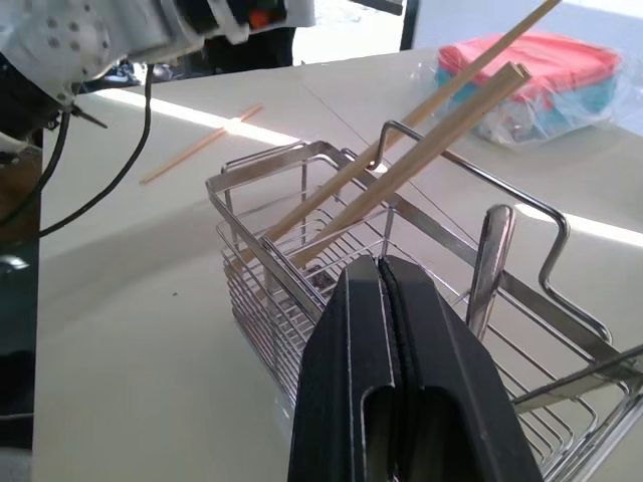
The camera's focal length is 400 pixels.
Estimate the camera's range to pixel (223, 124).
A. 0.303 meters
B. 0.566 meters
Answer: B.
Nearer to camera: the metal spoon @ (485, 262), or pixel (231, 263)?
A. pixel (231, 263)
B. the metal spoon @ (485, 262)
Answer: B.
Compute the depth of pixel (58, 273) in camera coordinates.
A. 0.171 meters
B. 0.352 meters
Answer: B.
Ranking pixel (409, 209) and pixel (256, 351) by distance from the camera, which comes out farther?
A. pixel (409, 209)
B. pixel (256, 351)
Answer: B.
What distance separates pixel (486, 271) from the camera?
A. 0.163 meters
B. 0.767 meters
C. 0.353 meters
D. 1.665 meters
Answer: A.
Quick check: how far is the metal spoon @ (485, 262) from pixel (231, 263)?
A. 0.500 meters
B. 0.156 meters
C. 0.230 meters
D. 0.339 meters
Answer: B.
